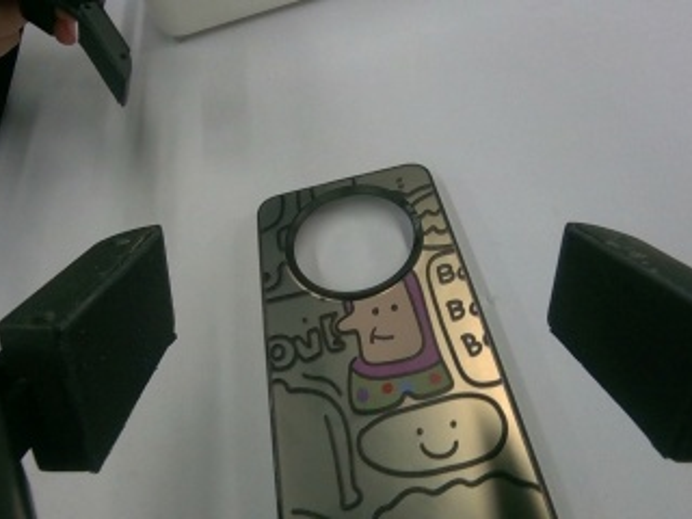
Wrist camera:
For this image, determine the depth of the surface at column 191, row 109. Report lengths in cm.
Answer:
About 27.8 cm
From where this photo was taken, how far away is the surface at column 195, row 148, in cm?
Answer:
About 25.7 cm
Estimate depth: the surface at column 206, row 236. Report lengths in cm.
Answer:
About 21.8 cm
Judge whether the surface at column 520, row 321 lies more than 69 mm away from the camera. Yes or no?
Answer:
Yes
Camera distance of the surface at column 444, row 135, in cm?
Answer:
About 22.9 cm
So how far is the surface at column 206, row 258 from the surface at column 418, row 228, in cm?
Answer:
About 9.6 cm
